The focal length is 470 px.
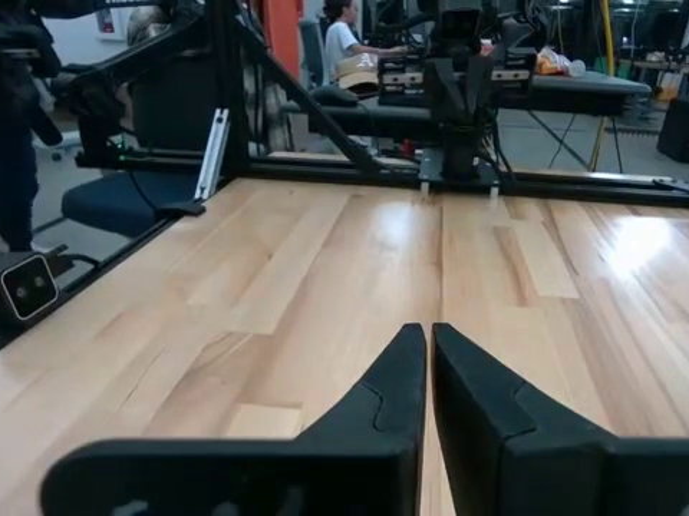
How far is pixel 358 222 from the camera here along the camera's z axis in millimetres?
607

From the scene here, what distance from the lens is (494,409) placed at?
6.3 centimetres

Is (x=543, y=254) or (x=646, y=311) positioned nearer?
(x=646, y=311)

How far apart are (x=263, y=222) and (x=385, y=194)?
20.8 centimetres

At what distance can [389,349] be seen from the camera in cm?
8.9

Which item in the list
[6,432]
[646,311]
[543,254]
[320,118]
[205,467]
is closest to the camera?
[205,467]

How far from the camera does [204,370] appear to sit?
0.347m

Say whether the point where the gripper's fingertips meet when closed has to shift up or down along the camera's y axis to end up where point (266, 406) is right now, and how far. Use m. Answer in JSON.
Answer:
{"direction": "down", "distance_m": 0.079}

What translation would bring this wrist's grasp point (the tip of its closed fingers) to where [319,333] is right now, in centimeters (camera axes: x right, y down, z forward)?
(-4.0, 4.3, 28.1)

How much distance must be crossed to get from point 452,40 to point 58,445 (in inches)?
20.74

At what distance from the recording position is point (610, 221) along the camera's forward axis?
61.6 cm

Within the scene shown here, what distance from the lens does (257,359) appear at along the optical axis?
35.8 cm

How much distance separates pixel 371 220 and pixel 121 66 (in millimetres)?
519

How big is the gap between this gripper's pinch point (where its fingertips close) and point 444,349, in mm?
20

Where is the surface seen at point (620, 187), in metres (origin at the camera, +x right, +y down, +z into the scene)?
(0.450, -0.116, 0.717)

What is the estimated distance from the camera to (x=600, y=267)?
1.615 feet

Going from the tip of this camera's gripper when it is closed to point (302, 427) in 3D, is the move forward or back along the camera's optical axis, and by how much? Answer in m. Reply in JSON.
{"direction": "forward", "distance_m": 0.187}

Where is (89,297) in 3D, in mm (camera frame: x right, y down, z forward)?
(-228, 36, 440)

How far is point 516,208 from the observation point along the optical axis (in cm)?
66.2

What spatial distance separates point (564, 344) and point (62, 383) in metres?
0.376

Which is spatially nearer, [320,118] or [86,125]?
[320,118]

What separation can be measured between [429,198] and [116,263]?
0.424 metres

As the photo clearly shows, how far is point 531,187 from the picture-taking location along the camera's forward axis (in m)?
0.707

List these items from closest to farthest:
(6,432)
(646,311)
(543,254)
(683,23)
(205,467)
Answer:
(205,467) < (6,432) < (646,311) < (543,254) < (683,23)

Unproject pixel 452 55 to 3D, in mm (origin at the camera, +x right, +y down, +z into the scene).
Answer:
(127, -237, 532)

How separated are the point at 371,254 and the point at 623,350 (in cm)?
26.8
